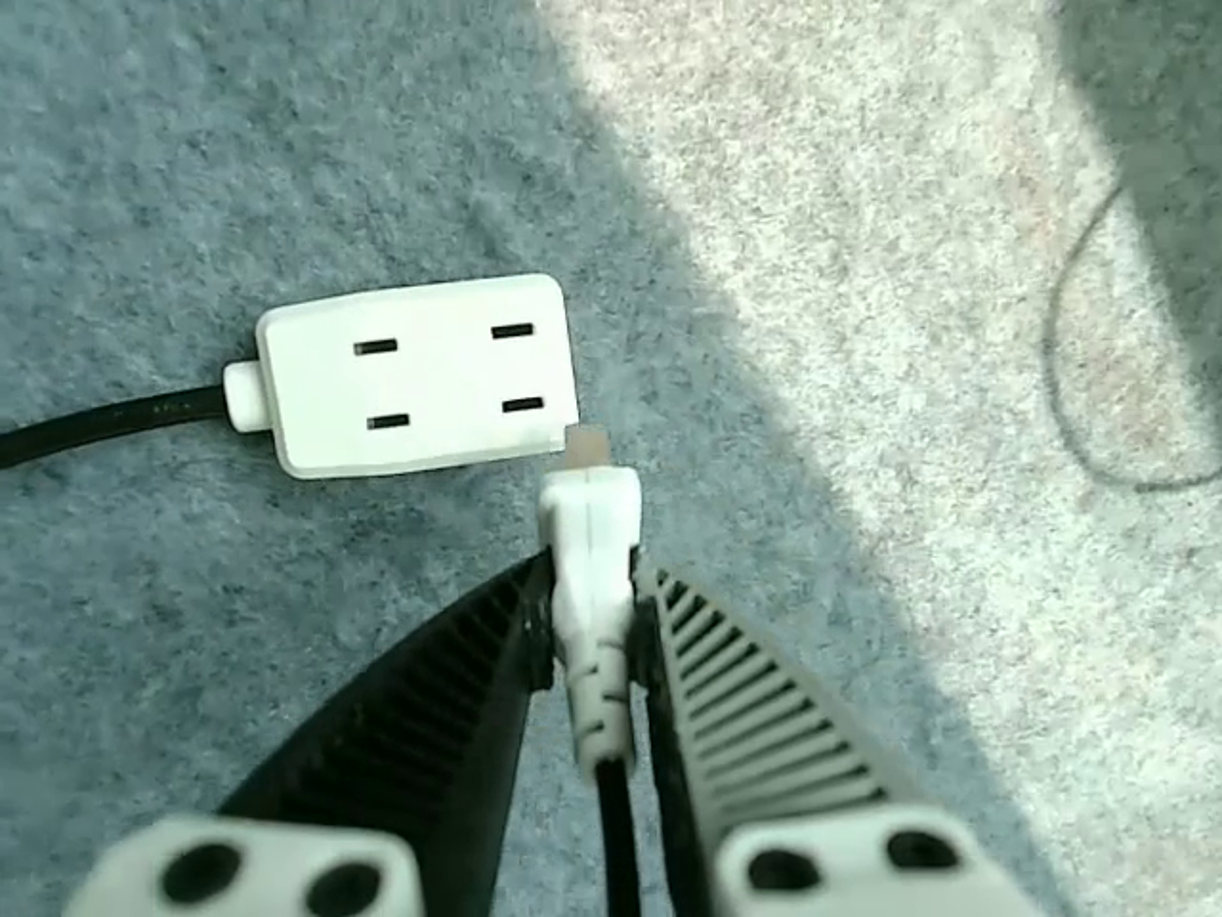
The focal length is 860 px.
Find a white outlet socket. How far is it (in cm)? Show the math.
Position in the image: (413, 373)
Opposite edges: (228, 403), (571, 357)
Size in the image = sqrt((571 - 228)^2 + (403 - 357)^2) = 346 px
Real size ≈ 5.9 cm
Depth = focal length * real size / size in the image = 860 * 5.9 / 346 = 14.7 cm
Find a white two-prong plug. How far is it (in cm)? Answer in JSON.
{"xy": [592, 543], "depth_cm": 12.3}
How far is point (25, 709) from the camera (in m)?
0.17
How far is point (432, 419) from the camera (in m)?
0.14
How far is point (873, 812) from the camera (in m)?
0.08
